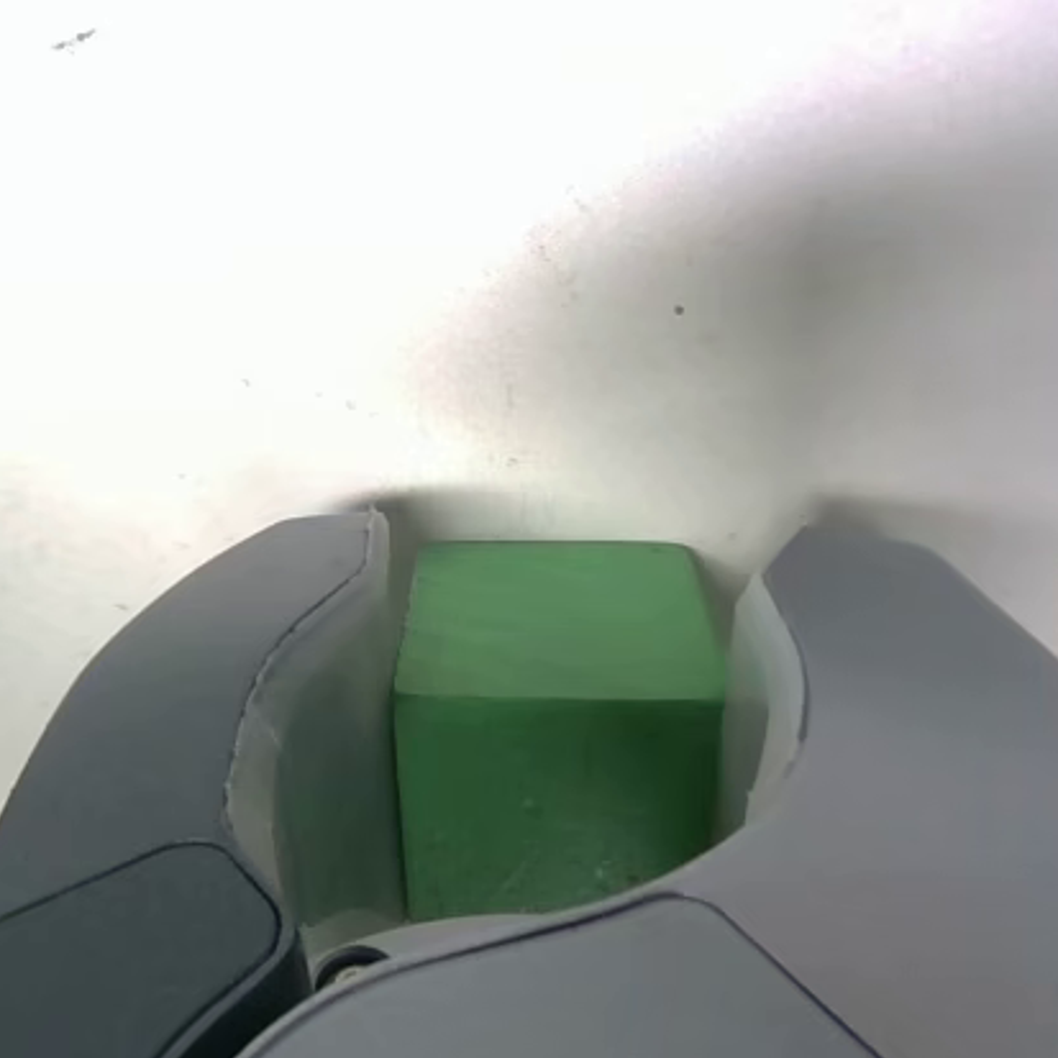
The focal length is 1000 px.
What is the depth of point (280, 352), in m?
0.143
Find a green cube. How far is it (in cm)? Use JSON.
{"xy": [559, 664], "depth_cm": 12.0}
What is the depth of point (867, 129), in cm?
11.6
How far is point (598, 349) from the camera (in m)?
0.135
